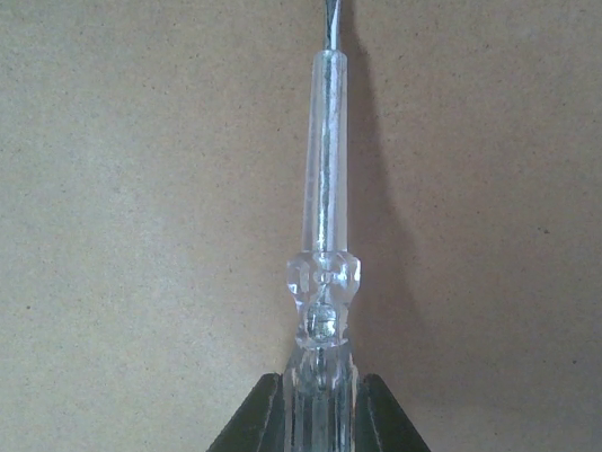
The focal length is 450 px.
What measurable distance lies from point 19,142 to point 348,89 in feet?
0.25

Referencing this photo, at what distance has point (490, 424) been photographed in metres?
0.10

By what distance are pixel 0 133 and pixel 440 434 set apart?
12.4 centimetres

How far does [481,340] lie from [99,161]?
0.09 metres

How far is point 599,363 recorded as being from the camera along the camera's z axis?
9.0 cm

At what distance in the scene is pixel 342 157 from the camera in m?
0.09

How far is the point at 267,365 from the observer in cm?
10.5

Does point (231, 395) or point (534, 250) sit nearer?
point (534, 250)

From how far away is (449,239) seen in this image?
3.56 inches

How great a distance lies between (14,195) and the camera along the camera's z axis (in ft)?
0.35

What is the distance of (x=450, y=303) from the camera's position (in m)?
0.09

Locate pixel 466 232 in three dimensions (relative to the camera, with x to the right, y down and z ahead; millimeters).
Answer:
(34, 1, 90)

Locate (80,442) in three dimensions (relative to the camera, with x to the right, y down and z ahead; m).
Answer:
(-0.060, 0.059, 0.120)

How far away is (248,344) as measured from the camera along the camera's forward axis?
105 mm

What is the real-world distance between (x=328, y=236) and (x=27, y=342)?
0.09 meters

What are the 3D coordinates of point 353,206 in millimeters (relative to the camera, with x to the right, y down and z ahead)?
(11, -4, 93)

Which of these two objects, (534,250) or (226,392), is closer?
(534,250)

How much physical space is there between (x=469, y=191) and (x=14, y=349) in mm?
120

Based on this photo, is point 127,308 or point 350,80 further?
point 127,308

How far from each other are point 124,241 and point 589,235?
101 mm

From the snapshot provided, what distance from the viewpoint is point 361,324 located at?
0.10 metres
